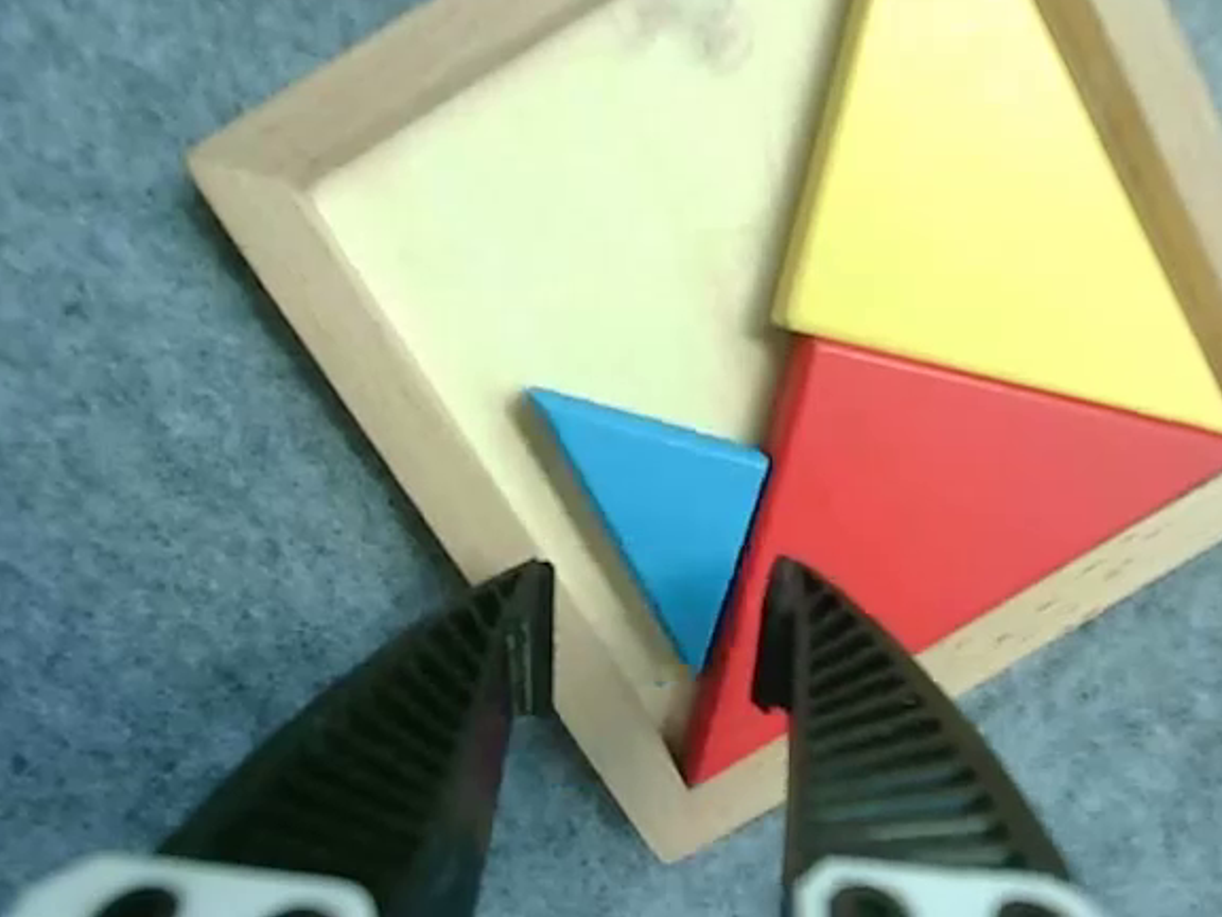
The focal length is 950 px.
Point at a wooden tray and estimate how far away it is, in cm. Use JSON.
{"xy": [414, 434], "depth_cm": 13.0}
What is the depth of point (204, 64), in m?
0.123
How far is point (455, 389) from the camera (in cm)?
13.2
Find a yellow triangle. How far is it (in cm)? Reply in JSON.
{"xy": [998, 198], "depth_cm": 12.7}
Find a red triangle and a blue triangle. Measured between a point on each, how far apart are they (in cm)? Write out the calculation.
Red triangle: pixel (955, 516), depth ≈ 13.4 cm
Blue triangle: pixel (658, 506), depth ≈ 13.3 cm
Gap in the image plane ≈ 4.1 cm
Depth gap = 13.4 − 13.3 = 0.1 cm
Distance = √(gap in the image plane² + depth gap²) = √(4.1² + 0.1²) = 4.1 cm
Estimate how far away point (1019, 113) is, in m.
0.127
